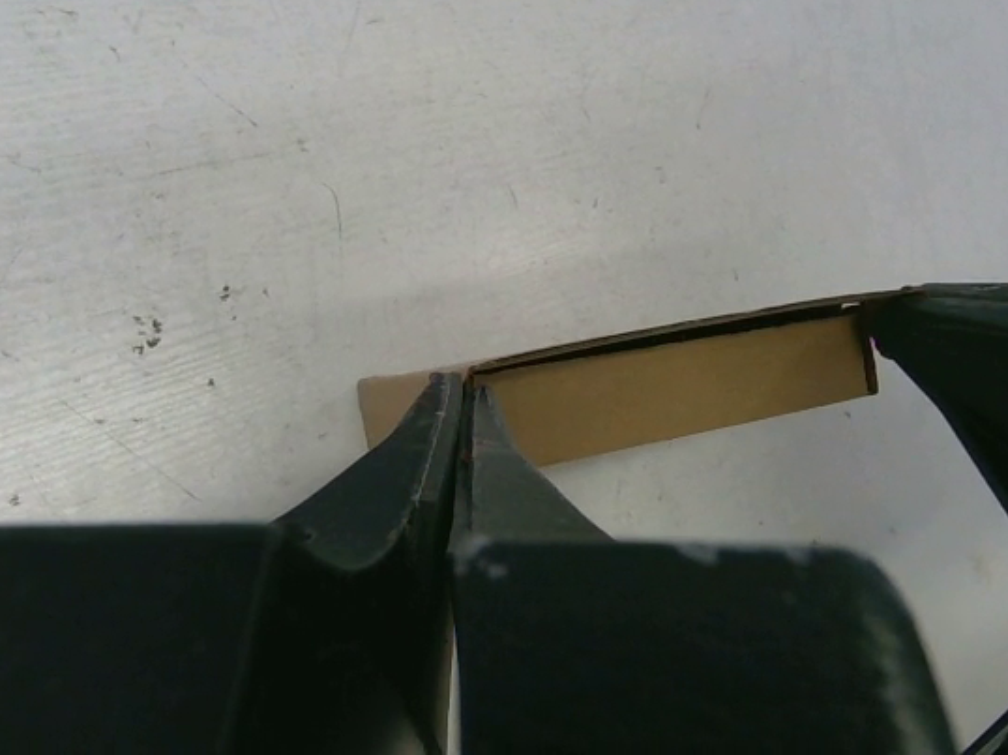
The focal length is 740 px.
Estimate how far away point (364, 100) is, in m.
0.263
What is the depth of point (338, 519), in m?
0.079
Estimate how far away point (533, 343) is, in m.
0.269
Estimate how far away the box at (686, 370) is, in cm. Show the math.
Physical size: about 2.7 cm
Edge pixels: (678, 325), (699, 432)
Apparent size = sqrt((699 - 678)^2 + (432 - 325)^2) = 109 px
Depth = focal length * physical size / apparent size = 740 * 2.7 / 109 = 18.3 cm
